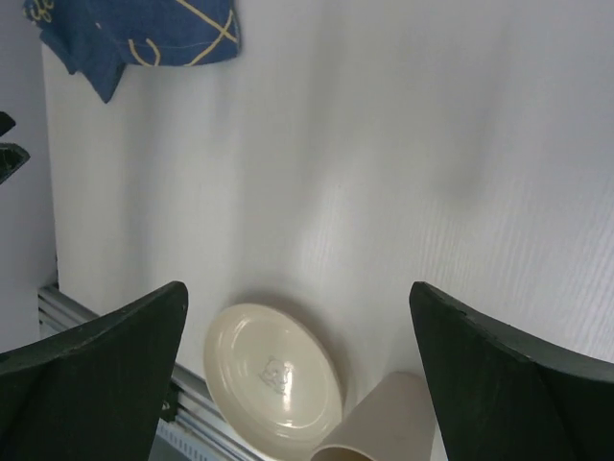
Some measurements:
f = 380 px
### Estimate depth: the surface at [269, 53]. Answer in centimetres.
36.8

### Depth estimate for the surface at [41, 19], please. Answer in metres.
0.524

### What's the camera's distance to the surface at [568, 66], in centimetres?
25.2

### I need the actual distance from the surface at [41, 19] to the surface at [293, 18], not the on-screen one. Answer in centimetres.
41.4

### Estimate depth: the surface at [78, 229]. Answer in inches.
24.6

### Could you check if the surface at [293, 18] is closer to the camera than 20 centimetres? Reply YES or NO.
NO

